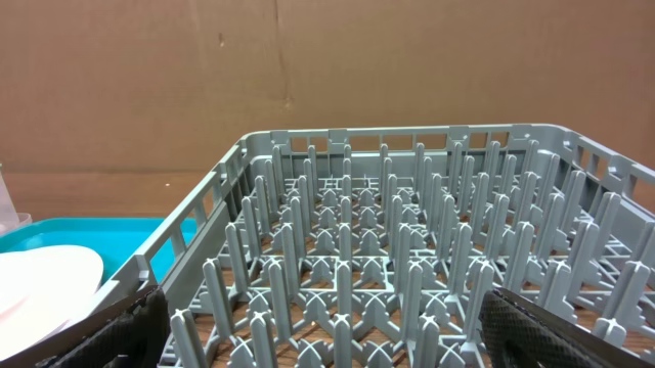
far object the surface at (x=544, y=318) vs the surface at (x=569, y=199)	The surface at (x=569, y=199)
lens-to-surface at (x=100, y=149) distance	0.677 metres
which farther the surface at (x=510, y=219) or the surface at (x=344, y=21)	The surface at (x=344, y=21)
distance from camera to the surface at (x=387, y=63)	0.543 metres
